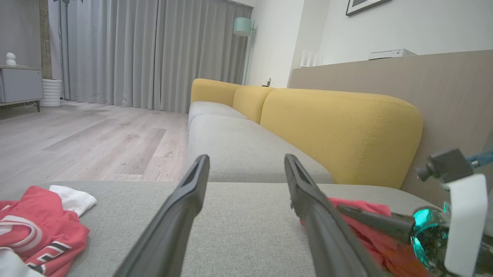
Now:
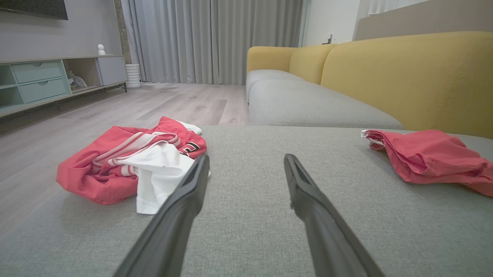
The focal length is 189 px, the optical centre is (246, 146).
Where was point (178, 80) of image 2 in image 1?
[111, 102]
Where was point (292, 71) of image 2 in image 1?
[235, 107]
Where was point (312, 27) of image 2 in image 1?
[254, 68]
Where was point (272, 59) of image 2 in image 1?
[216, 92]
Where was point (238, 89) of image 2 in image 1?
[181, 118]
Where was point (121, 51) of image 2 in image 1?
[40, 64]
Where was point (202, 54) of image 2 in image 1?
[143, 77]
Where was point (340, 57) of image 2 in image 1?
[276, 101]
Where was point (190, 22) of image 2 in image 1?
[132, 44]
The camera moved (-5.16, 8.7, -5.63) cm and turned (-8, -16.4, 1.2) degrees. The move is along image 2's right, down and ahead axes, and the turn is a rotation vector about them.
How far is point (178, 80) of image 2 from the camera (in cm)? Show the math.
Match in image 1: (111, 102)
Lens distortion: small
Without the rotation = (111, 102) rotated by (8, 16.4, -1.2) degrees = (176, 84)
Shift in y = 84 − 80 = 4 px, too small to triangulate
Depth by eye ≈ 370.0 cm
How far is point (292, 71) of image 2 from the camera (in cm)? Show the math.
Match in image 1: (235, 107)
Lens distortion: small
Without the rotation = (235, 107) rotated by (8, 16.4, -1.2) degrees = (289, 77)
Shift in y = 77 − 71 = 6 px, too small to triangulate
Depth by eye ≈ 256.9 cm
